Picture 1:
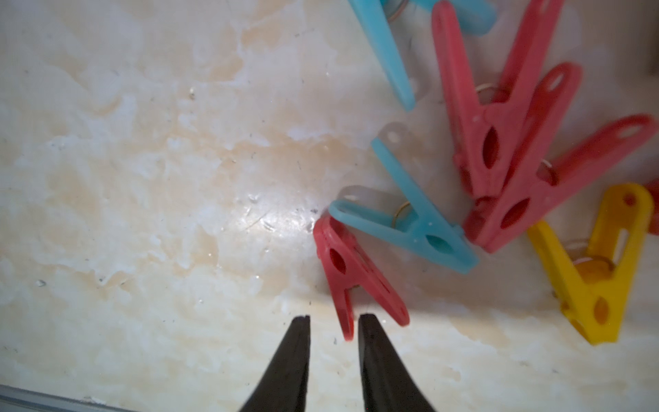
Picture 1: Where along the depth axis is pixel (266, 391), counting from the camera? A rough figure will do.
6 centimeters.
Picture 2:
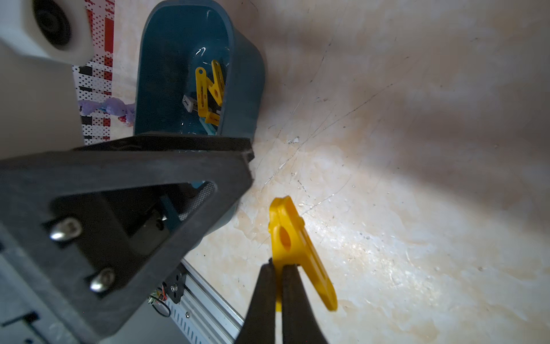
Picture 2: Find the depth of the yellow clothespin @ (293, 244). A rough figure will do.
9 centimeters.
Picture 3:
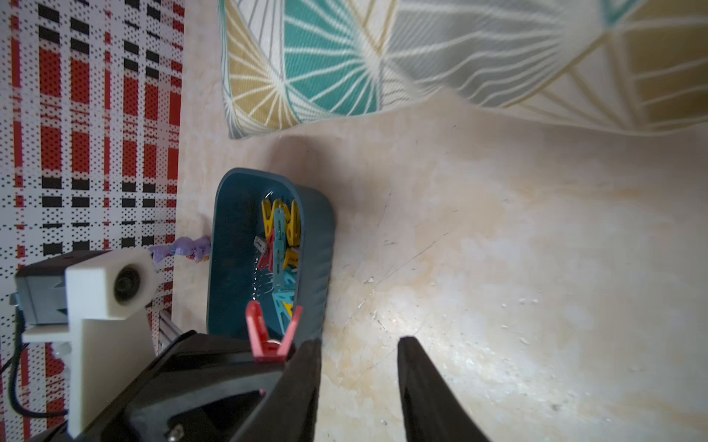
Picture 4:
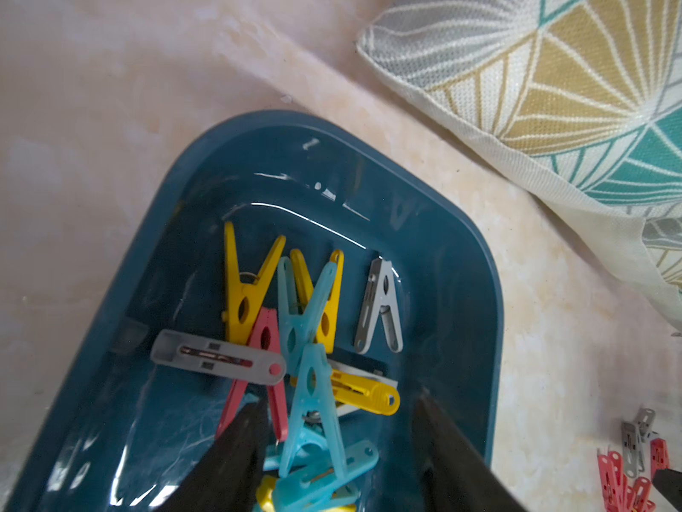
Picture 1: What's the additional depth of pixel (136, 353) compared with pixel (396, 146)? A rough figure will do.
6 centimeters.
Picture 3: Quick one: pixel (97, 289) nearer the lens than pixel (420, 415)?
No.
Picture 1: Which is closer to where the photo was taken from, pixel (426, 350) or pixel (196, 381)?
Pixel (426, 350).
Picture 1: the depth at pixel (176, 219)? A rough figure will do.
11 centimeters.
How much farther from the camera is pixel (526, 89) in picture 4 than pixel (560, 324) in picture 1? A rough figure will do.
3 centimeters.
